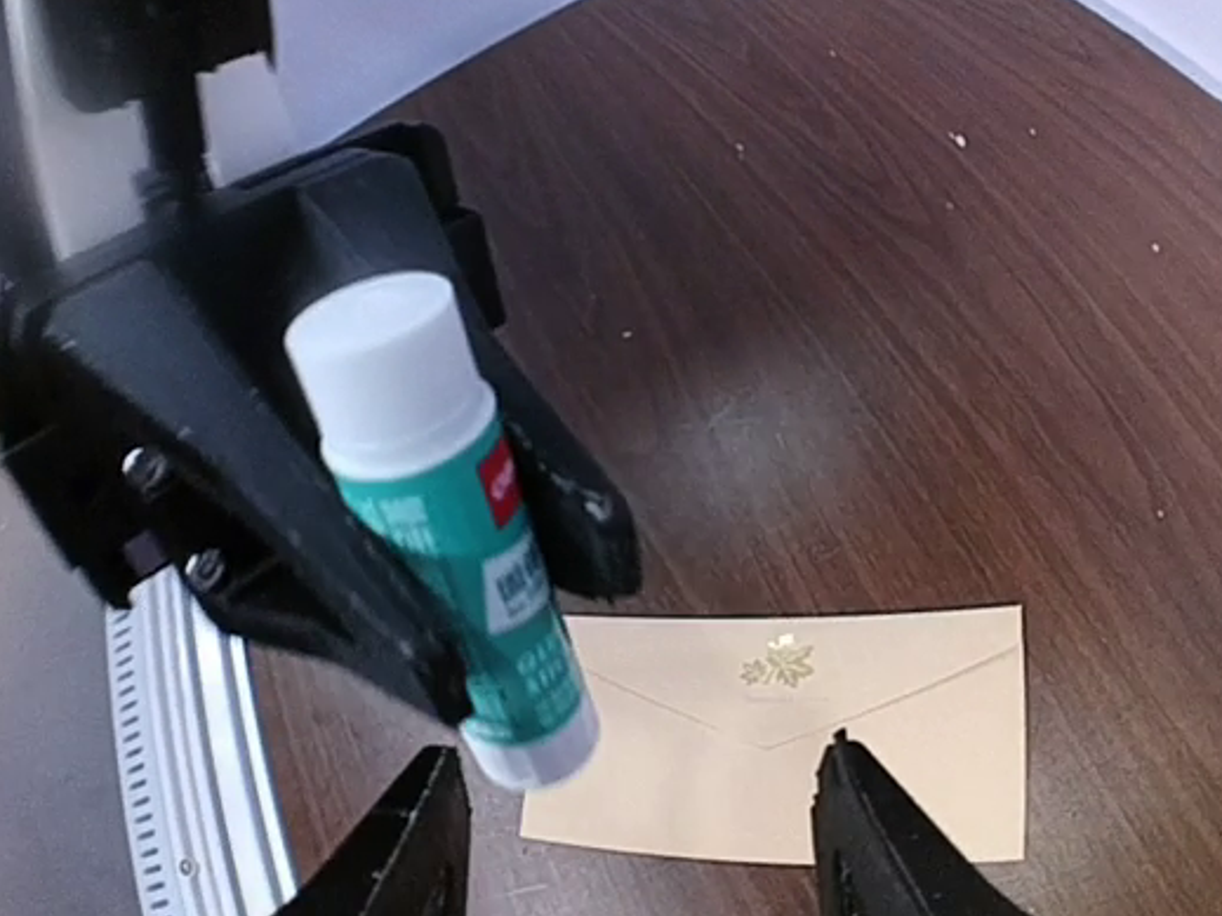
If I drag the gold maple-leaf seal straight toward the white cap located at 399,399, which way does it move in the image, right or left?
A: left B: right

A

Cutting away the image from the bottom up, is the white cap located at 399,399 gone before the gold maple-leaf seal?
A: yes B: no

B

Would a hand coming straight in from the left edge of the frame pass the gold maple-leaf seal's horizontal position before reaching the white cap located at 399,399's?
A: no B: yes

A

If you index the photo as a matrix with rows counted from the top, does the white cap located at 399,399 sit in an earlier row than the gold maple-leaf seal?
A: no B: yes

B

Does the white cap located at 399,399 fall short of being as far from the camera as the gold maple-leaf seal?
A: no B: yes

B

